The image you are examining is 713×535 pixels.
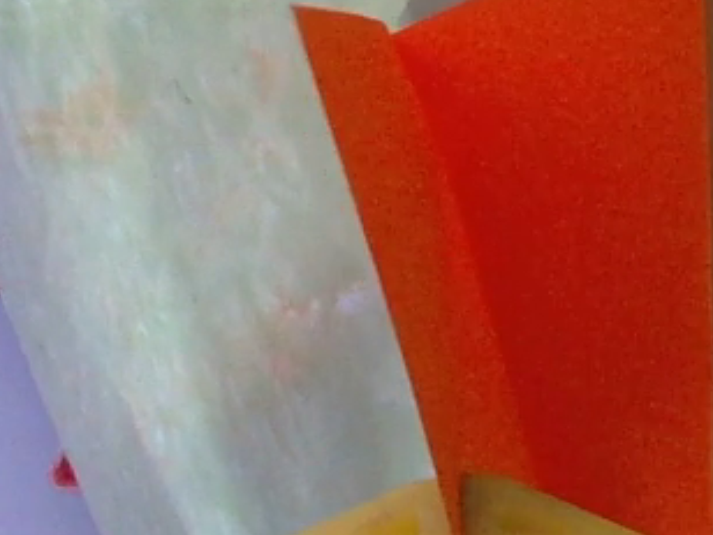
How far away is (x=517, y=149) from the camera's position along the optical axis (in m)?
0.119

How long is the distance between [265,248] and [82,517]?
581 millimetres

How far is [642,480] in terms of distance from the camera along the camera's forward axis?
0.420 feet

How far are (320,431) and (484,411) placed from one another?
129mm

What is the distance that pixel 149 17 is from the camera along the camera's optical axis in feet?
0.838

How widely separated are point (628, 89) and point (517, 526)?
2.13 inches

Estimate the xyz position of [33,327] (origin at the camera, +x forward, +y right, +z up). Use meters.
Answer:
(0.628, -0.213, -0.038)

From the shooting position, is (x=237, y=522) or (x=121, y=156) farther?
(x=237, y=522)

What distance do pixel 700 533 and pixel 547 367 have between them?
0.032 m

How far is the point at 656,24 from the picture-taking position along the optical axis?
0.101m

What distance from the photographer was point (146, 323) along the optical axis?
37.0 centimetres

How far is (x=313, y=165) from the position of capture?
0.202 meters

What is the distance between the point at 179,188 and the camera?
28.3 cm

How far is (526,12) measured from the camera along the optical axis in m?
0.111

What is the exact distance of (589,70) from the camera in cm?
10.8

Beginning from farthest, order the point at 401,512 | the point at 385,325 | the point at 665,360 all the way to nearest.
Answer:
the point at 385,325
the point at 665,360
the point at 401,512

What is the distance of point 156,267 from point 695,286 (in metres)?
0.247

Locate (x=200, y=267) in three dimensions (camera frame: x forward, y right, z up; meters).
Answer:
(0.291, -0.048, 0.001)

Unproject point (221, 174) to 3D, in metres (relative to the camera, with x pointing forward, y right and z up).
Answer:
(0.249, -0.036, 0.026)

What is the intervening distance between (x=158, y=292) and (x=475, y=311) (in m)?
0.231

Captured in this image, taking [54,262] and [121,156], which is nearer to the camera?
[121,156]

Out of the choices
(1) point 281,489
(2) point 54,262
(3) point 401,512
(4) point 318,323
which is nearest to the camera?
(3) point 401,512

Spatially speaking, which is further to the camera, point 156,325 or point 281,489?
point 156,325
